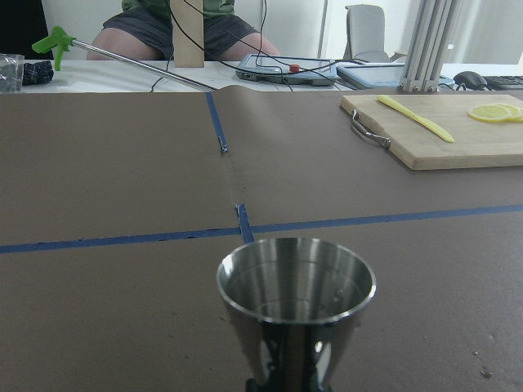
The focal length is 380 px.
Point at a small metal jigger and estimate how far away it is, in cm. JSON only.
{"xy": [295, 293], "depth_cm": 17.6}
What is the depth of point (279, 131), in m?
0.530
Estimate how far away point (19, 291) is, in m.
0.262
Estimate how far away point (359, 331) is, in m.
0.248
